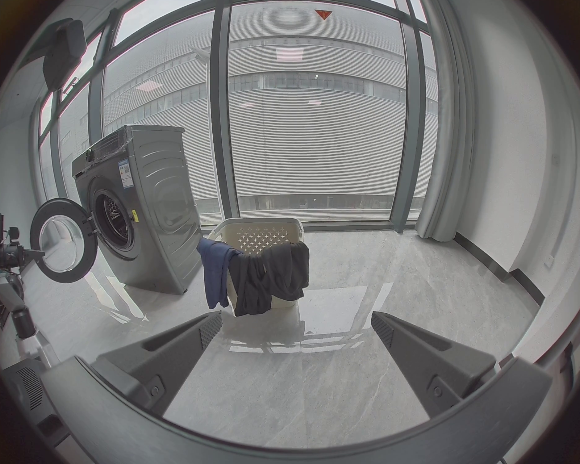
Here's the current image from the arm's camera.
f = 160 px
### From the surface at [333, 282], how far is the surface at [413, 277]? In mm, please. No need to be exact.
Around 529 millimeters

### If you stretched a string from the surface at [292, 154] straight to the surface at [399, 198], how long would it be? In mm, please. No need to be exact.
Around 1011 millimeters

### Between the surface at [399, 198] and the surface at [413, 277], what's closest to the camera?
The surface at [413, 277]

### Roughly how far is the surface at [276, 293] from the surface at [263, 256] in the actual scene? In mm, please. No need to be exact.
Around 150 millimeters

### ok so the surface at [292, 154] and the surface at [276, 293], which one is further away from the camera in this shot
The surface at [292, 154]

